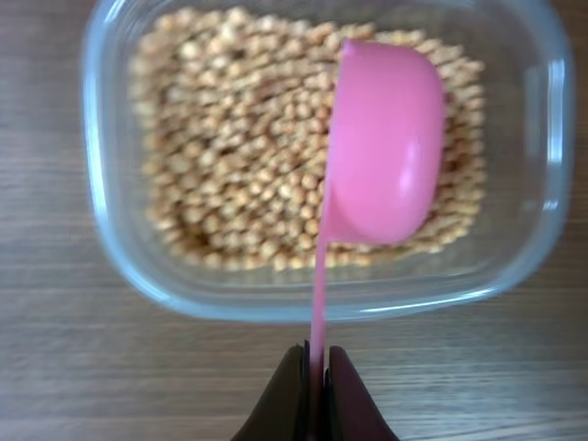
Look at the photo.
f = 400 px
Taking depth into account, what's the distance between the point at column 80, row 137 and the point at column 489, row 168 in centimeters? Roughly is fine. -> 18 centimetres
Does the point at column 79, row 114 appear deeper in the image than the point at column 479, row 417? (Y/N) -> N
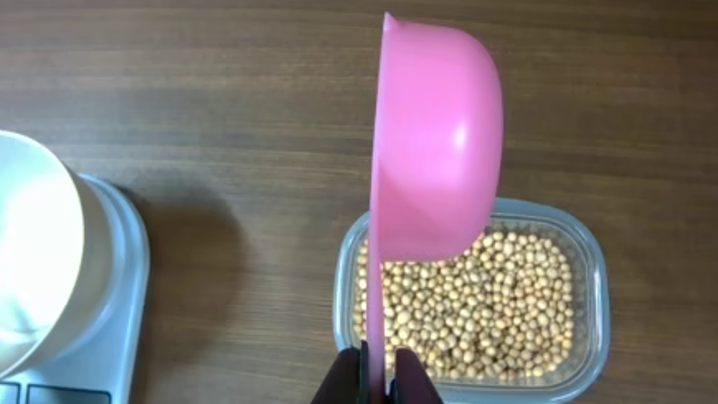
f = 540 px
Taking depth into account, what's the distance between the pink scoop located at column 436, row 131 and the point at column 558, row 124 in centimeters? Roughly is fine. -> 34 centimetres
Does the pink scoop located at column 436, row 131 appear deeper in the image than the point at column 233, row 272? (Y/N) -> N
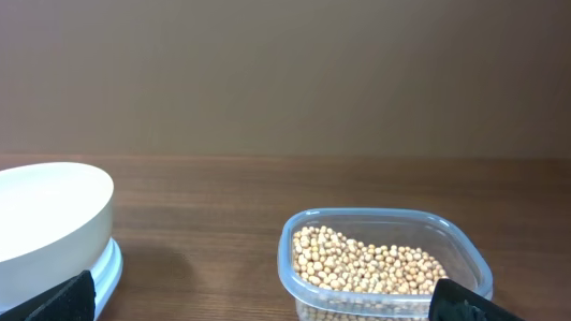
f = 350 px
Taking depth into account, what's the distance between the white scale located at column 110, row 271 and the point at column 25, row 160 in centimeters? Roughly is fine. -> 43 centimetres
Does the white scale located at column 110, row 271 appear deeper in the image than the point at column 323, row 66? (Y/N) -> N
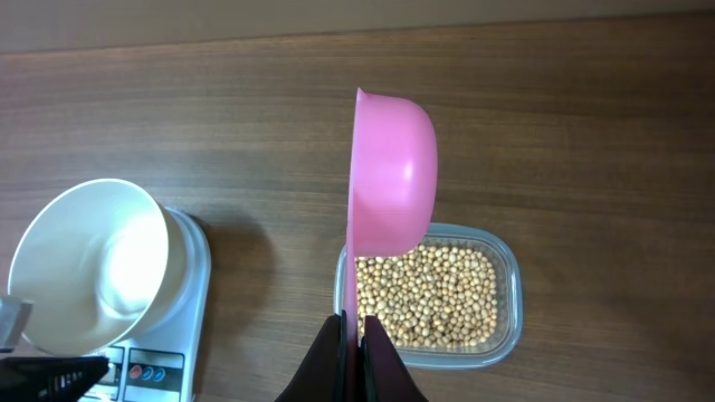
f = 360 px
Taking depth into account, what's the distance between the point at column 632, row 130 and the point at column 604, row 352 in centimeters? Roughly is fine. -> 24 centimetres
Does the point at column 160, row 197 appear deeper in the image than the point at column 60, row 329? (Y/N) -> Y
